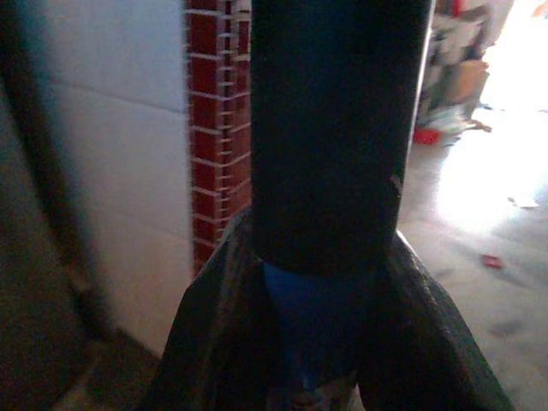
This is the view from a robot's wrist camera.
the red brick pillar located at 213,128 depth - 466 millimetres.
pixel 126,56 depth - 507 millimetres.
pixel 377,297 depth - 65 millimetres.
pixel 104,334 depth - 906 millimetres.
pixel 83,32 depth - 530 millimetres.
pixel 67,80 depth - 597 millimetres.
